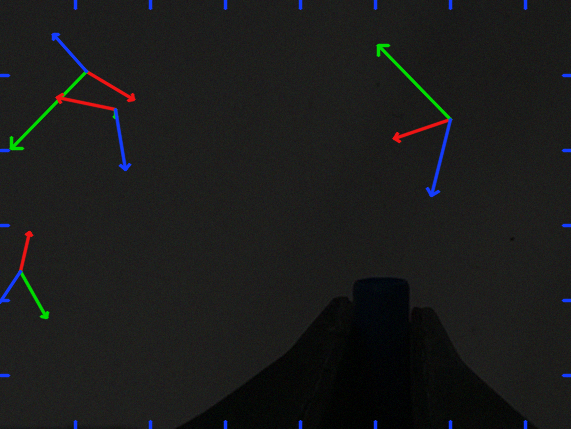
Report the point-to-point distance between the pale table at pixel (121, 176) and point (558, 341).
approximately 11.5 in
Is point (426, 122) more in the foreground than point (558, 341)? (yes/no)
no
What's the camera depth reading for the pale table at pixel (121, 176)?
approximately 17.7 in
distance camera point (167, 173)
approximately 17.5 in
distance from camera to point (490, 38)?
approximately 17.3 in
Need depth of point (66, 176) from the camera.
approximately 18.1 in
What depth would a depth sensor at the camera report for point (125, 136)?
approximately 18.3 in
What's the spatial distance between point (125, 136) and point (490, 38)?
approximately 10.1 in
